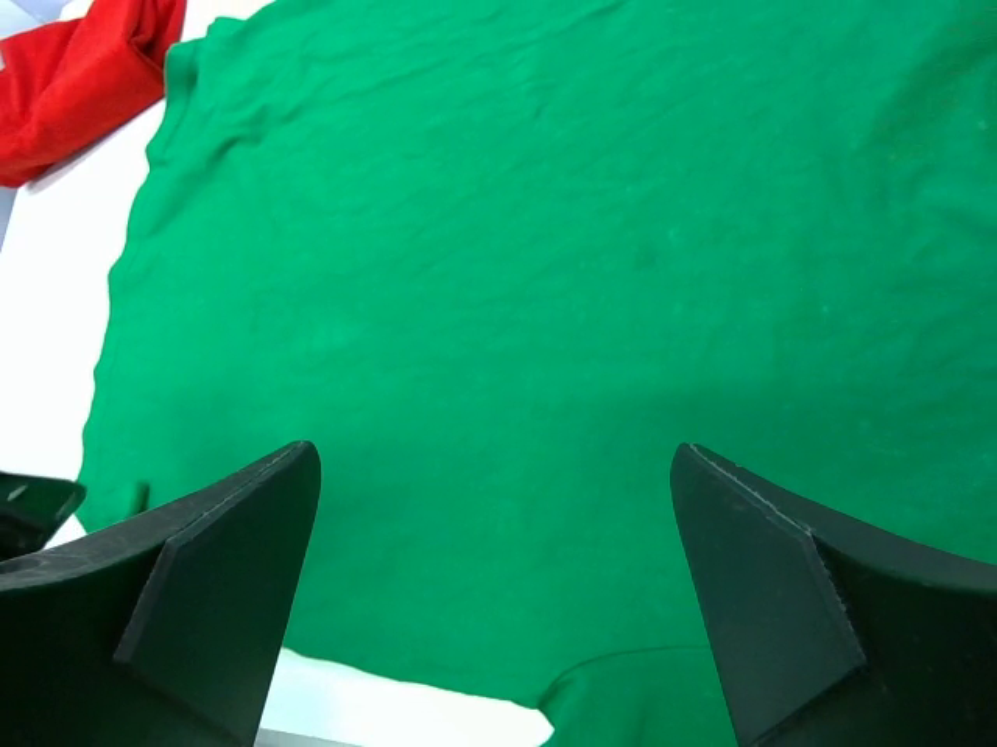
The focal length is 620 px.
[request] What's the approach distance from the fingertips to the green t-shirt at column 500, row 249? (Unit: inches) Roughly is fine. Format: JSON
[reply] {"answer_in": 7}
